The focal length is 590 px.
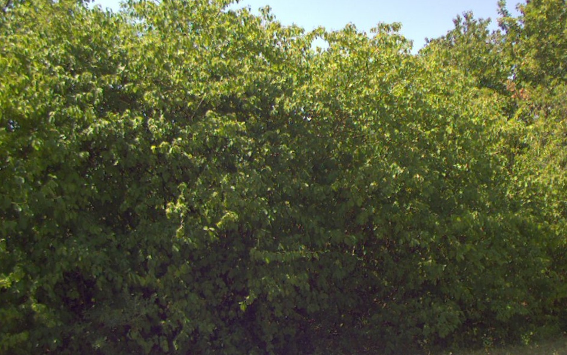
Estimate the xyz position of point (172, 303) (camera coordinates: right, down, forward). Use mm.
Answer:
(-1147, 1244, 5949)

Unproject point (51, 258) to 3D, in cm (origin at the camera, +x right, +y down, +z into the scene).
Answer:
(-233, 78, 577)

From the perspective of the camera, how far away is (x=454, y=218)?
7.00 m

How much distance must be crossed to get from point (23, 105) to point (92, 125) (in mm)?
656

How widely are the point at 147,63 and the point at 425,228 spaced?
4495 millimetres

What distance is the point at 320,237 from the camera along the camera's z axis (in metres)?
6.70

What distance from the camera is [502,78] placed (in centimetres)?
1348

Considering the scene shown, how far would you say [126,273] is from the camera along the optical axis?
20.0 feet

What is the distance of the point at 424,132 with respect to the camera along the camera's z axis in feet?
25.4

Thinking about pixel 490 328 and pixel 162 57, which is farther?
pixel 490 328

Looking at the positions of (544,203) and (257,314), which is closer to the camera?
(257,314)

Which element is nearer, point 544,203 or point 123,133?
point 123,133

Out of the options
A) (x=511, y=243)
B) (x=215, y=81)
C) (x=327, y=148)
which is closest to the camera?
(x=215, y=81)

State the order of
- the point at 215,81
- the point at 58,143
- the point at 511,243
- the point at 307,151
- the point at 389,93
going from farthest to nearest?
1. the point at 511,243
2. the point at 389,93
3. the point at 307,151
4. the point at 215,81
5. the point at 58,143

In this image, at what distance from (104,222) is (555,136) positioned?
8611 mm

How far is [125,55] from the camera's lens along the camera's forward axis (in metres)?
5.58

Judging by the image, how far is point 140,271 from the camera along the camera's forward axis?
642cm

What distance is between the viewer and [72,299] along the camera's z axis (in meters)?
7.02

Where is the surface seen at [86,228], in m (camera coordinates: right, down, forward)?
(-2.00, 0.50, 5.85)

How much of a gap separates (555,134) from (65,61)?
29.5 feet

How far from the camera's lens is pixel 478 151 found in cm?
851

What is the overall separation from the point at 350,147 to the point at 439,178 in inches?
67.2

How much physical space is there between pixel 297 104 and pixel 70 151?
8.62 ft
